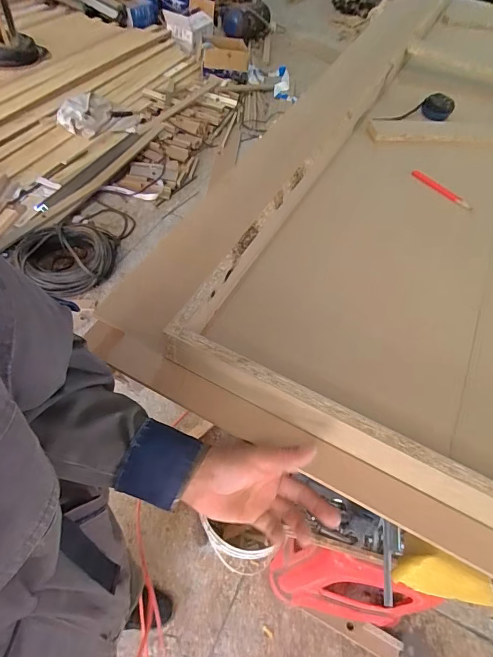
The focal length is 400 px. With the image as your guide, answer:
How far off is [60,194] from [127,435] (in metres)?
2.34

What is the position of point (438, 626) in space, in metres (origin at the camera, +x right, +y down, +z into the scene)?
(0.607, 0.944, 1.251)

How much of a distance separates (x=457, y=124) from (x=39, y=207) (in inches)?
83.35

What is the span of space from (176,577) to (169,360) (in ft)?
3.58

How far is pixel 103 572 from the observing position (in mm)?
437

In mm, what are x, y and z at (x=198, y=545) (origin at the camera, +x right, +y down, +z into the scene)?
(-161, 728, 1298)

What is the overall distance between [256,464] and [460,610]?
1378mm

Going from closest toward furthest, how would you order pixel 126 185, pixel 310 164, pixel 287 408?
1. pixel 287 408
2. pixel 310 164
3. pixel 126 185

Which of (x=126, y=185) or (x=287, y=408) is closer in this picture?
(x=287, y=408)

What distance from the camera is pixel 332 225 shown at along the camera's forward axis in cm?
88.0

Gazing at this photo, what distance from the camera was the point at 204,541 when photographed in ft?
4.29

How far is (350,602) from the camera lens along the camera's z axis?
111.2 centimetres

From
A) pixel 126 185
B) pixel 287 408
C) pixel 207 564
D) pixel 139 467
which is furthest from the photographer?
pixel 126 185

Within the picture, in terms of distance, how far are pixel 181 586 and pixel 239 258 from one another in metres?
1.17

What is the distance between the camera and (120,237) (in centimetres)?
220.7

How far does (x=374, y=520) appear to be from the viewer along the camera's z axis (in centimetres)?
81.7

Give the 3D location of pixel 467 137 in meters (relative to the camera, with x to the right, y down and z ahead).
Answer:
(0.482, -0.416, 0.897)

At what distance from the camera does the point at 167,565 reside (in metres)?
1.27

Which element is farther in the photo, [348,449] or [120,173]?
[120,173]

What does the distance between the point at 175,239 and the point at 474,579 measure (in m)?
2.11

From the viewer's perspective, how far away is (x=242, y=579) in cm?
125.6

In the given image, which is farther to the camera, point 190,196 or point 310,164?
point 190,196

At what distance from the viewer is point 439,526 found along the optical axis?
0.40m
